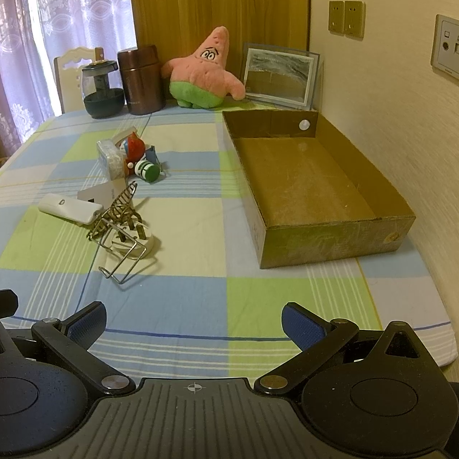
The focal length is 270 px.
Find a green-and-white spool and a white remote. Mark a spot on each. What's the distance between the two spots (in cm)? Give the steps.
Green-and-white spool: at (145, 169), depth ≈ 42.6 cm
White remote: at (83, 212), depth ≈ 37.7 cm
Offset in the image plane ≈ 11.2 cm
Depth offset = 42.6 − 37.7 = 4.9 cm
Straight-line distance = √(offset in the image plane² + depth offset²) = √(11.2² + 4.9²) = 12.2 cm
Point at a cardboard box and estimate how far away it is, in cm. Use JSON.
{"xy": [316, 202], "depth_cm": 37.8}
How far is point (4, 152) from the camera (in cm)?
169.8
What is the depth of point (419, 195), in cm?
29.6
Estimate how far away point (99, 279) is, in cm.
31.3
